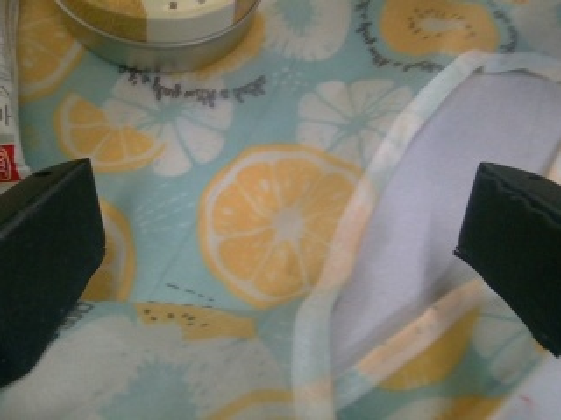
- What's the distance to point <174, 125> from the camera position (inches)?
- Somewhere near 4.6 inches.
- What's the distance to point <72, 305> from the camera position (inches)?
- Somewhere near 2.8 inches.
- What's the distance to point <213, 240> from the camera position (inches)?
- Somewhere near 4.2 inches.
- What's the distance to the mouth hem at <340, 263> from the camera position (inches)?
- Somewhere near 4.3 inches.
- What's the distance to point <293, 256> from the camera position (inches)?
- Somewhere near 4.3 inches.
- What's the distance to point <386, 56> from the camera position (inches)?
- Somewhere near 5.6 inches.
